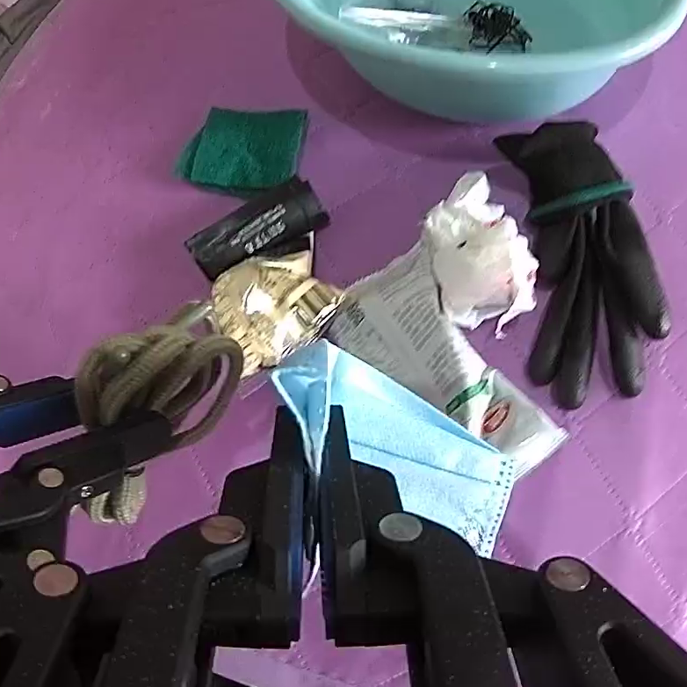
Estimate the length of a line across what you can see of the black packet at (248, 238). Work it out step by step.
Actual span ≈ 7.6 cm
Opposite edges: (200, 268), (316, 198)
Span in the image = √((316 - 200)² + (268 - 198)²) = 135 px
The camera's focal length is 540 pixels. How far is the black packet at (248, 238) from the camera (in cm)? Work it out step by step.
Distance from the camera = focal length · actual span / span in the image = 540 · 7.6 / 135 = 30.4 cm
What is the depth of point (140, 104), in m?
0.393
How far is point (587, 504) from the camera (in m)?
0.223
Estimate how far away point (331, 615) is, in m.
0.068
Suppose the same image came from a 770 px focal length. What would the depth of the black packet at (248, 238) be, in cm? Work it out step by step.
Distance from the camera = focal length · actual span / span in the image = 770 · 7.6 / 135 = 43.3 cm
